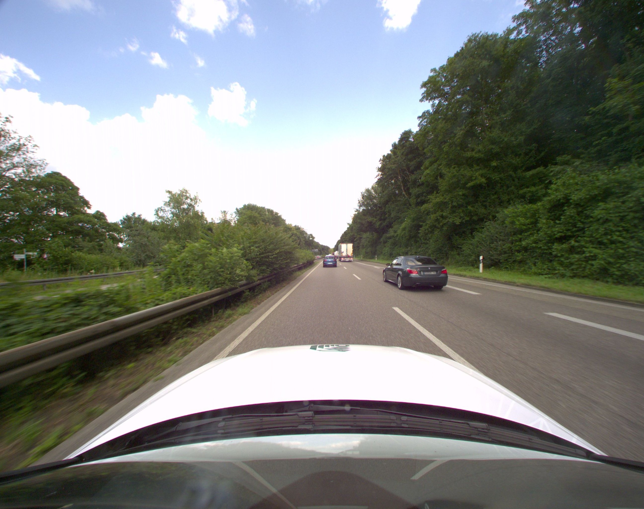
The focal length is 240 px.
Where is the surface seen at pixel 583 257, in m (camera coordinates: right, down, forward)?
(11.37, 0.17, 10.66)

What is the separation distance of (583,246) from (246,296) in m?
14.3

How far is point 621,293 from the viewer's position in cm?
727

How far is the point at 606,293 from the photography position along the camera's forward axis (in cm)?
750

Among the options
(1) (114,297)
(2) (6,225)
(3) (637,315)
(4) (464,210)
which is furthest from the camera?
(2) (6,225)

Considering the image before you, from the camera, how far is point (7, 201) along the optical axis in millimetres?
28823

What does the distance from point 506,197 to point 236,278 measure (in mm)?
20941

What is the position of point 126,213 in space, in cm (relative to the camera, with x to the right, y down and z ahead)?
(-4279, -838, 5150)

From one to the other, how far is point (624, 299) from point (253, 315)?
10.6 meters

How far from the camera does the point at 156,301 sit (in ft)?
14.5

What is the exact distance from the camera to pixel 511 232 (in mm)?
15714

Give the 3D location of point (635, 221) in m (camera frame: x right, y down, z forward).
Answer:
(11.25, -1.13, 8.76)

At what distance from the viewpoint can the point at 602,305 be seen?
6.60 metres

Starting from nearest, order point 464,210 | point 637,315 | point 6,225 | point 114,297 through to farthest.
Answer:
point 114,297
point 637,315
point 464,210
point 6,225

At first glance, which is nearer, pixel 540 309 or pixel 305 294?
pixel 540 309

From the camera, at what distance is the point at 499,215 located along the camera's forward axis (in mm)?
17492

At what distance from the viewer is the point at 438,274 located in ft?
28.4

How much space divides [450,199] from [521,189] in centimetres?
472

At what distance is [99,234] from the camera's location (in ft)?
109

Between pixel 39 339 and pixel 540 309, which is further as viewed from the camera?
pixel 540 309

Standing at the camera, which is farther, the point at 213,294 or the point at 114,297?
the point at 213,294

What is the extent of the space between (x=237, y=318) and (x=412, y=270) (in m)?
6.26

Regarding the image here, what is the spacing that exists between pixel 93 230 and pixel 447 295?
43455 millimetres
